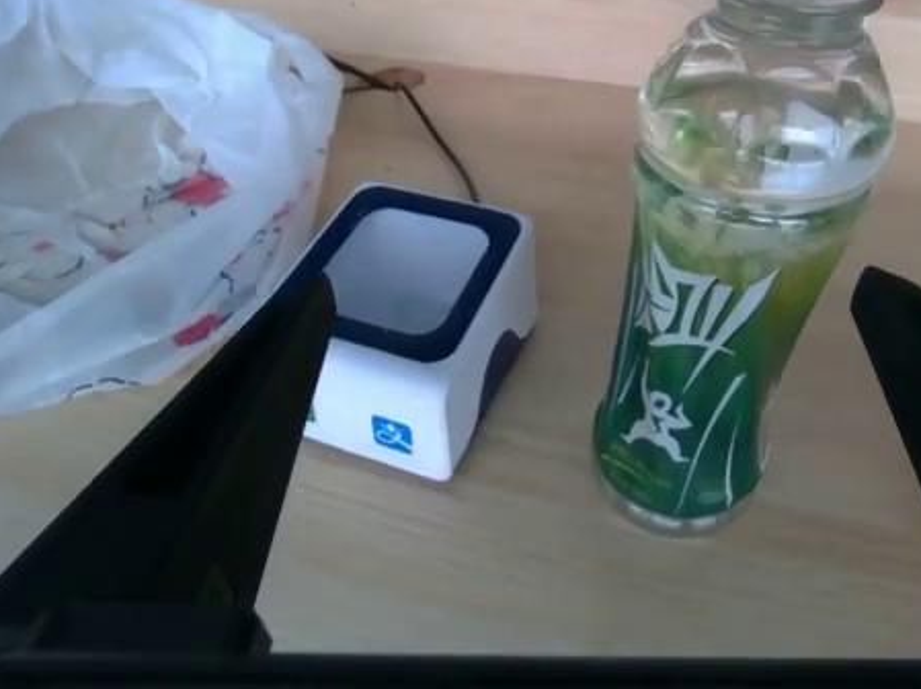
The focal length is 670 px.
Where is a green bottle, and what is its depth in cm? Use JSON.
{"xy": [737, 302], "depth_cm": 18.6}
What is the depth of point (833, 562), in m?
0.269
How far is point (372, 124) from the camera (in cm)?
53.5
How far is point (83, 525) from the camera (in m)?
0.070
